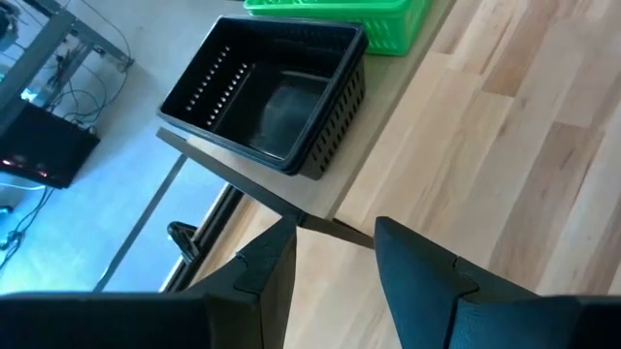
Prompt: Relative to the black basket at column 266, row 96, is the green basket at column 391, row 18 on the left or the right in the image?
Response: right

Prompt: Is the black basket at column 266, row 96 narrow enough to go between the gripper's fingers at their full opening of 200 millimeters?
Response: Yes.

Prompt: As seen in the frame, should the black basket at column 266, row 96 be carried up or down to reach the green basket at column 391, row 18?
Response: up

